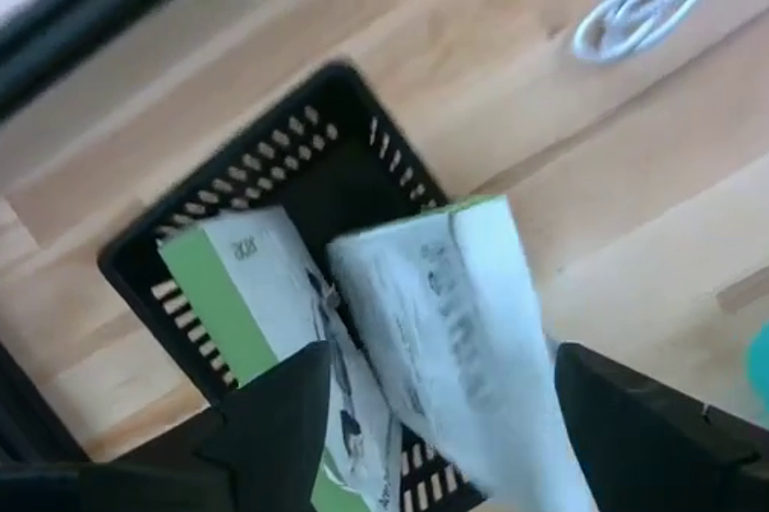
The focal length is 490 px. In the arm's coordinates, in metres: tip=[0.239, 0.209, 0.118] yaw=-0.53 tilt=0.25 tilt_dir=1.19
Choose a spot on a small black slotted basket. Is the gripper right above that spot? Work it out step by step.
Small black slotted basket: at (321, 160)
Where the gripper would land: (434, 295)
Error right in the picture ≈ -0.048 m
Error up in the picture ≈ 0.059 m
Picture right, in the arm's axes = (cos(yaw), sin(yaw)) = (cos(-0.53), sin(-0.53)) = (0.863, -0.506)
Picture up, in the arm's axes = (-sin(yaw), cos(yaw)) = (0.506, 0.863)
Move = error right × picture right + error up × picture up = -0.048 × (0.863, -0.506) + 0.059 × (0.506, 0.863) = (-0.012, 0.075) m
Target = tip + move = (0.239, 0.209) + (-0.012, 0.075) = (0.227, 0.284) m
Distance to move = √((-0.012)² + 0.075²) = 0.076 m
Lined up (within 0.02 m)? 0.076 ≥ 0.02, so no
